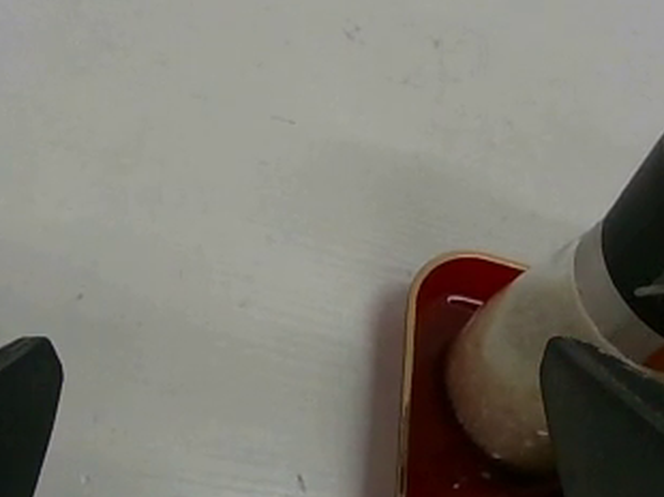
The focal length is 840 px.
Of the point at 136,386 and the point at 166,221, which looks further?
the point at 166,221

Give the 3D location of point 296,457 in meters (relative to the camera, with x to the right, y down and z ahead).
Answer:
(-0.011, 0.067, 0.268)

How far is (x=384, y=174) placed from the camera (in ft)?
1.130

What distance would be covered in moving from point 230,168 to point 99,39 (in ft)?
0.252

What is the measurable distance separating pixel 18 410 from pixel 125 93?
0.212 m

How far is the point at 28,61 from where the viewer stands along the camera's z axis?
317 millimetres

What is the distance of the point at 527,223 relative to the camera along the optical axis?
35.6 cm

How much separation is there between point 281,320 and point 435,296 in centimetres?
5.8

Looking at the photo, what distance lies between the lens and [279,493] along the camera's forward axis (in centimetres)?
26.0

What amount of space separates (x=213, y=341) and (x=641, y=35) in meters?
0.312

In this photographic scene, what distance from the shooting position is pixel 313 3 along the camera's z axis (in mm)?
386

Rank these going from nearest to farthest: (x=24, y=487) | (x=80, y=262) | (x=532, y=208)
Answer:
1. (x=24, y=487)
2. (x=80, y=262)
3. (x=532, y=208)

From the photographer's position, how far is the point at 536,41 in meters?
0.425

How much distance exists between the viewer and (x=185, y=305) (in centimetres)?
28.4

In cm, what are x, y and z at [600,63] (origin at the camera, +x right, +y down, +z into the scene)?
(13.8, -9.5, 43.2)

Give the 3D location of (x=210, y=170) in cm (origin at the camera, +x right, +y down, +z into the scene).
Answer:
(-4.6, -3.0, 31.7)

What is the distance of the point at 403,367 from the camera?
0.280m

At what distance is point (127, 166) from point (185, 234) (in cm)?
3.5

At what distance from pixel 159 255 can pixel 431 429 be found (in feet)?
0.364

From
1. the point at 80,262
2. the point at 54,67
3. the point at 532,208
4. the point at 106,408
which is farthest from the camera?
the point at 532,208

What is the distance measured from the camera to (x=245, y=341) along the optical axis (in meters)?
0.284

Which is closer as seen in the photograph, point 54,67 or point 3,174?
point 3,174

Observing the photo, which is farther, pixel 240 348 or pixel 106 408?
pixel 240 348
